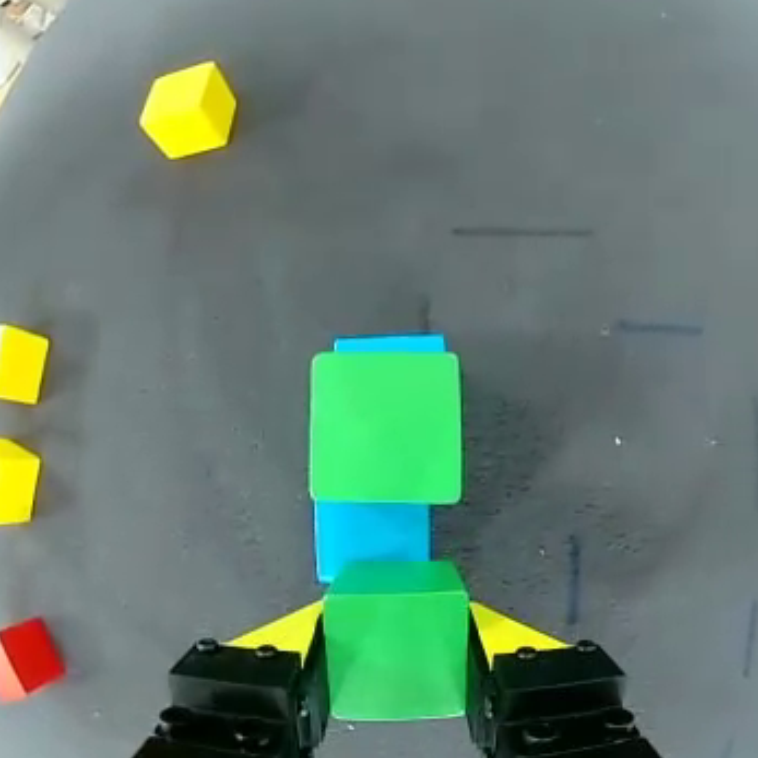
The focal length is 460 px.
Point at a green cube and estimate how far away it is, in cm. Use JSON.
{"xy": [387, 411], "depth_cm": 9.0}
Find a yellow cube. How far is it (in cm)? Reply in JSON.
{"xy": [188, 112], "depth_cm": 13.3}
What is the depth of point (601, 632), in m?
0.140
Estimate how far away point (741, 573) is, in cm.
13.7
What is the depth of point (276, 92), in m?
0.160
